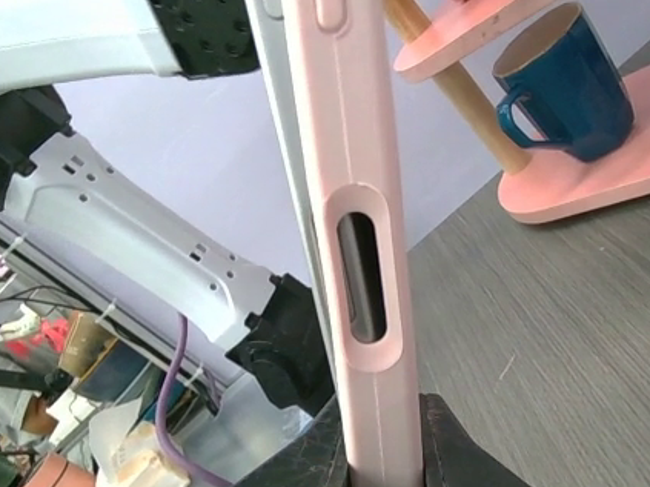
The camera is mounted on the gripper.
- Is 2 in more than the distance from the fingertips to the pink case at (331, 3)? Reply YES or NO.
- NO
